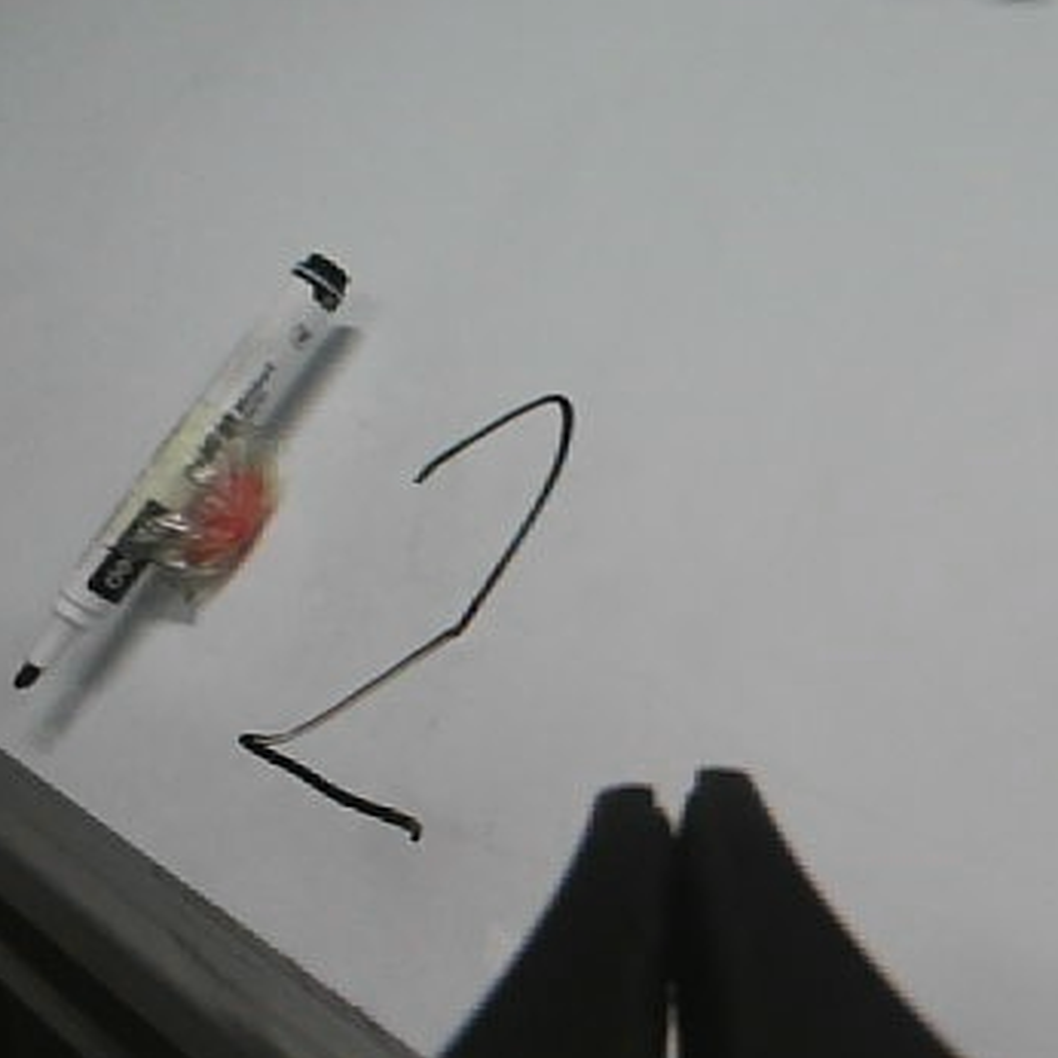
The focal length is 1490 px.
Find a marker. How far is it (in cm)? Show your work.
Position in the image: (273, 359)
Opposite edges: (22, 687), (337, 269)
Span in the image = sqrt((337 - 22)^2 + (687 - 269)^2) = 523 px
Physical span: about 13.7 cm
Distance = focal length * physical span / span in the image = 1490 * 13.7 / 523 = 39.0 cm
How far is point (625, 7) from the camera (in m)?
0.44
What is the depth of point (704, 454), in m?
0.34
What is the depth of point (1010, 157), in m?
0.34
